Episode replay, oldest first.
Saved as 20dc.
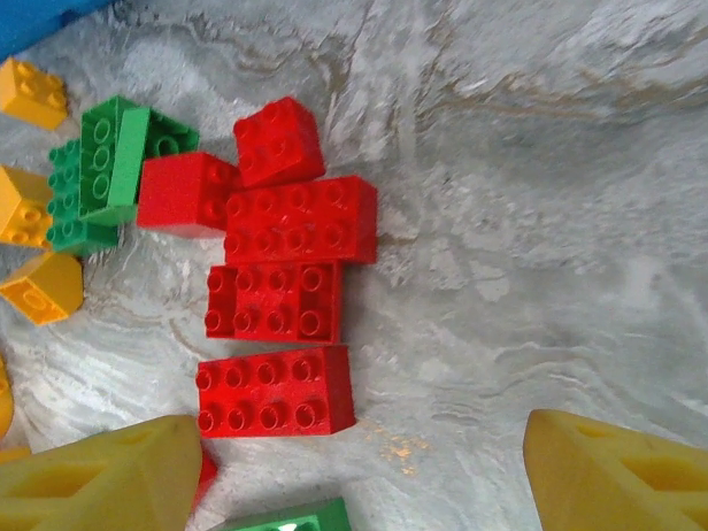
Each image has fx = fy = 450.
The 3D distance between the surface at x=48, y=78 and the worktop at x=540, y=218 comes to 12.6 inches.
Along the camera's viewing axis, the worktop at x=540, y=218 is 6.1 inches out.
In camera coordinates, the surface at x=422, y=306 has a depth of 6.7 inches.
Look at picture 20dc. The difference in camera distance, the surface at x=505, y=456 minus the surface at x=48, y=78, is -5.7 inches.
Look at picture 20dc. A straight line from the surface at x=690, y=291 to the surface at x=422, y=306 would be 3.3 inches long.
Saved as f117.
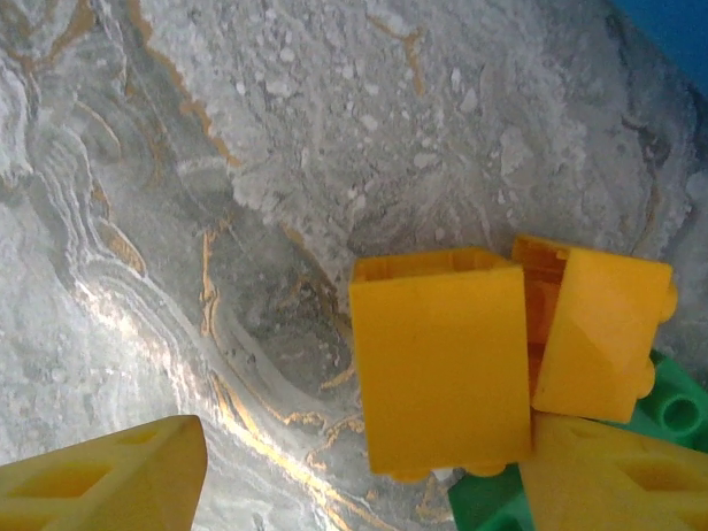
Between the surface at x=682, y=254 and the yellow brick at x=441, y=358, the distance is 2.9 inches.
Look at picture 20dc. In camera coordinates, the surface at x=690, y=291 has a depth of 5.2 inches.
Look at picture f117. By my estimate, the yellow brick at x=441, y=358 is 3.2 inches from the camera.
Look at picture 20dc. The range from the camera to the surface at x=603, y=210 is 5.7 inches.
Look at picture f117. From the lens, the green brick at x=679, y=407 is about 3.8 inches away.
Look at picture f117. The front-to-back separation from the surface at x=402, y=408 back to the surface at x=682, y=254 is 1.0 inches.
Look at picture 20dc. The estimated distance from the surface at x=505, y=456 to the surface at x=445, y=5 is 6.9 inches.
